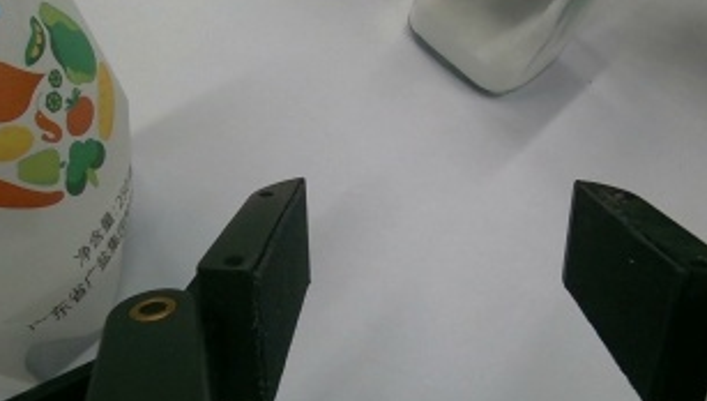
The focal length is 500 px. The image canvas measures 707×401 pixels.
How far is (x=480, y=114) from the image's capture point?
24.4 cm

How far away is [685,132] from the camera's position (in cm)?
26.9

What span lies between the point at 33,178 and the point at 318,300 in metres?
0.093

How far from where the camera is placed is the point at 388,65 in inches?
9.87

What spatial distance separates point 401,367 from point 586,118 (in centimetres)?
17.2

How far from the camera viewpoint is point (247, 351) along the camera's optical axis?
0.250 feet

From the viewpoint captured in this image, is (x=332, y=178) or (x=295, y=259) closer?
(x=295, y=259)

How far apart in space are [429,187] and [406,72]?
0.070m

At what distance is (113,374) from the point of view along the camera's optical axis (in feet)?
0.196

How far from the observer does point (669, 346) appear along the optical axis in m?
0.071

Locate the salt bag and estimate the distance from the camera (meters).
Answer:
(5, 141), 0.115 meters

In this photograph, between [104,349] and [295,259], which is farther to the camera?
[295,259]

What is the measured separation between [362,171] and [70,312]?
4.54 inches

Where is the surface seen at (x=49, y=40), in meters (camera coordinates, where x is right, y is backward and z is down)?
(-0.070, -0.120, -0.037)

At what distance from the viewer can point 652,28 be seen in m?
0.322

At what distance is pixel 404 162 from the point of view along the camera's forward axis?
0.219 m

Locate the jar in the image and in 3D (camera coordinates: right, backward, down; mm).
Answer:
(493, 26), at (64, -223, -79)

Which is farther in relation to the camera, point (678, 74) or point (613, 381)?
point (678, 74)

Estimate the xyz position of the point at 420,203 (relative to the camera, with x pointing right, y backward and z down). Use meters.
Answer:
(0.028, -0.208, 0.002)
